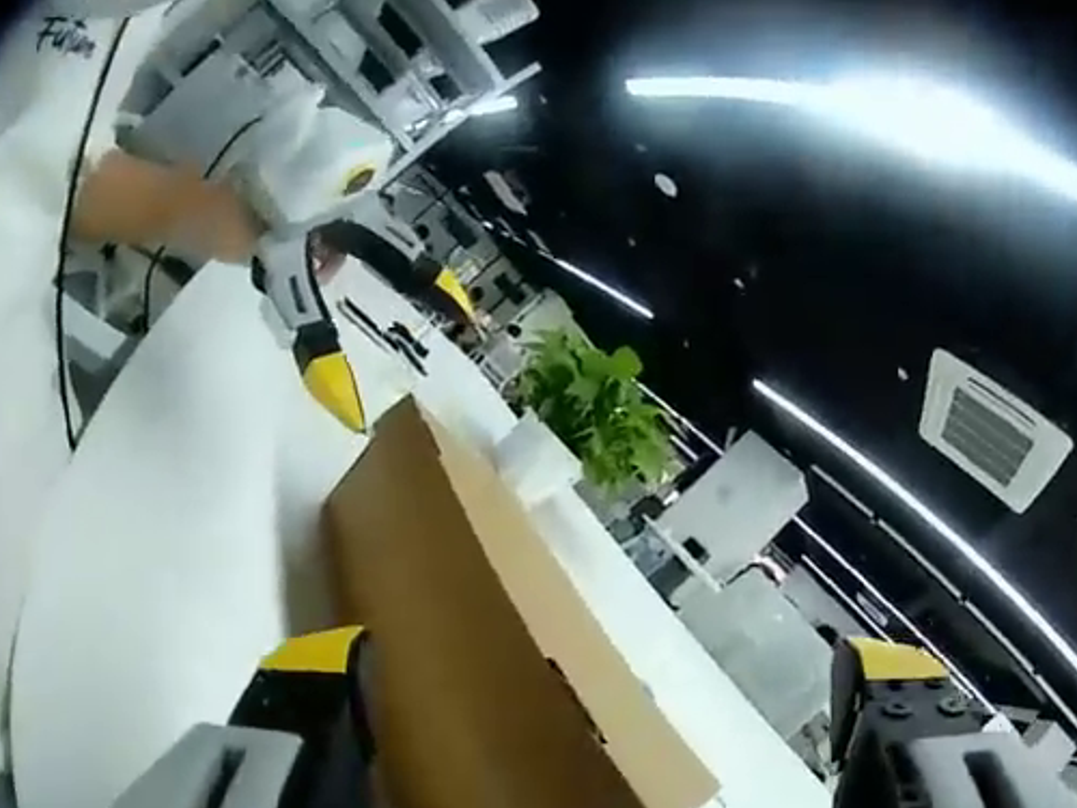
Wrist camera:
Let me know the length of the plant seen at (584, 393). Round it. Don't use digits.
Thirty-five centimetres
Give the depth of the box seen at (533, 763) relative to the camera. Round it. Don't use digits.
Fourteen centimetres
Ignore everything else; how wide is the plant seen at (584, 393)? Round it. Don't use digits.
Nineteen centimetres
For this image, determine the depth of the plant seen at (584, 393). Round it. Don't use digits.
Seventy-six centimetres
